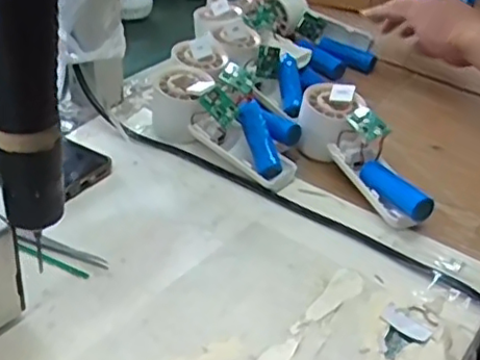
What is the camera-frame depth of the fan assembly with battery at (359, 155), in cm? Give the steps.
Edge pixels: (306, 89), (417, 224)
Real size across the line of sight: about 15.2 cm
Size in pixels = sqrt((417 - 306)^2 + (224 - 89)^2) = 175 px
Focal length: about 650 px
Distance from the camera = focal length * real size / size in pixels = 650 * 15.2 / 175 = 56.5 cm
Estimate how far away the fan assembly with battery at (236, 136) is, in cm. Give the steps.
Edge pixels: (195, 82), (292, 180)
Real size across the line of sight: about 12.7 cm
Size in pixels = sqrt((292 - 195)^2 + (180 - 82)^2) = 138 px
Distance from the camera = focal length * real size / size in pixels = 650 * 12.7 / 138 = 59.8 cm
